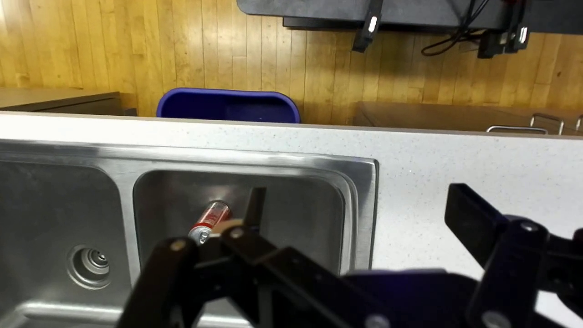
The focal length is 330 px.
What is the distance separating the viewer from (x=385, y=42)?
131.3 centimetres

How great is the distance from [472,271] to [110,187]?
62.3 centimetres

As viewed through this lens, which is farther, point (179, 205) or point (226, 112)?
point (226, 112)

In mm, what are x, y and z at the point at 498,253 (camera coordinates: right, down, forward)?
(59, 25, 97)

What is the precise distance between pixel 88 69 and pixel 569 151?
1598 mm

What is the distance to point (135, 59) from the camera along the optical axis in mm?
1377

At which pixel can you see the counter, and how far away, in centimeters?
(423,160), 52.3 centimeters

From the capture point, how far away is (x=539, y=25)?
483 millimetres

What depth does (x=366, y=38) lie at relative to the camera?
52.9 centimetres

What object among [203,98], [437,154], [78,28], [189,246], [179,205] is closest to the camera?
[189,246]

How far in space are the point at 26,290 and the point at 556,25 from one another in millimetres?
1128

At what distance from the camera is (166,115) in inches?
37.82

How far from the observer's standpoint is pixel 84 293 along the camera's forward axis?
2.448 feet

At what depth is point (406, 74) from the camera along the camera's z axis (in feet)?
4.388

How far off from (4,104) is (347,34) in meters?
1.140

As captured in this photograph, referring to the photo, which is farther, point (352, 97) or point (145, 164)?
point (352, 97)

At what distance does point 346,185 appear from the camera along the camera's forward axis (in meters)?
0.540

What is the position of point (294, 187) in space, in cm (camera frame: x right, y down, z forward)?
(0.2, 4.4, 66.7)
